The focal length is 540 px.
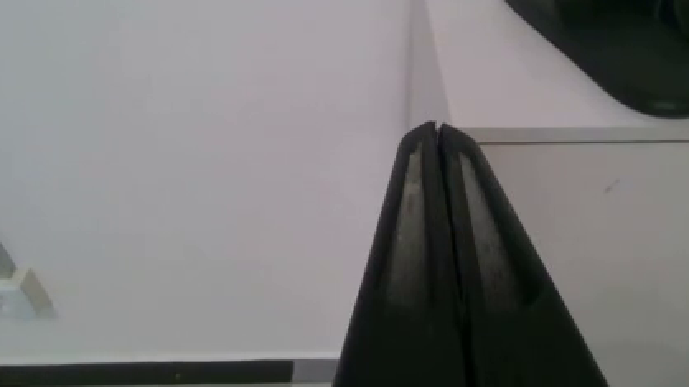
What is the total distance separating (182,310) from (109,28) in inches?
19.16

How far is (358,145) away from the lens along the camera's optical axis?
678 mm

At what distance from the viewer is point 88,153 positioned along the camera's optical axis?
2.299ft

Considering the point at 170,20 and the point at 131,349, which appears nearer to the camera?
the point at 170,20

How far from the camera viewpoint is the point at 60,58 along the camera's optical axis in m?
0.616

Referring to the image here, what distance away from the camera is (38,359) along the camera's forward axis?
1.008 metres

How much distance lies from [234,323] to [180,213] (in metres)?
0.258

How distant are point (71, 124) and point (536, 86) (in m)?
0.573

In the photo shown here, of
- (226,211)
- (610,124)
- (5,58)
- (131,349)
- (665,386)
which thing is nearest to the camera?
(610,124)

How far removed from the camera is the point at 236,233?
0.784m

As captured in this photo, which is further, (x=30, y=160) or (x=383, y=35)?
(x=30, y=160)

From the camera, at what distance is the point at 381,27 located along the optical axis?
57.5 centimetres

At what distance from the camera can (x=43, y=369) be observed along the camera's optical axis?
1.010 meters

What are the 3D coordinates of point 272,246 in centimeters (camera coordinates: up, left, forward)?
(-7.6, 10.4, 80.1)

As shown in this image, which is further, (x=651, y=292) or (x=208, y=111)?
(x=208, y=111)

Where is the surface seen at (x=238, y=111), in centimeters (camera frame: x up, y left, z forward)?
(10.0, 12.7, 65.2)

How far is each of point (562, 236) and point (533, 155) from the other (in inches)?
3.04

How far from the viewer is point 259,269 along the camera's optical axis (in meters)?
0.837

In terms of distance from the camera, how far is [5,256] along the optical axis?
0.822m

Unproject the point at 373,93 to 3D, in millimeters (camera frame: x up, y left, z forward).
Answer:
(119, -34, 627)

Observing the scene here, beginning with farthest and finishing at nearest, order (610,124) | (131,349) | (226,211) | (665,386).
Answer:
(131,349) > (226,211) > (665,386) > (610,124)

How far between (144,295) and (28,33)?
441mm

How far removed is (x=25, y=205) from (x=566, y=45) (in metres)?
0.724
